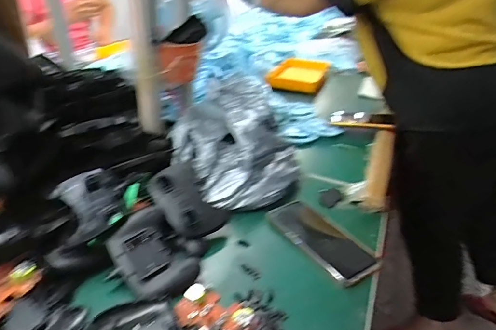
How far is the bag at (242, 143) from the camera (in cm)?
61.0
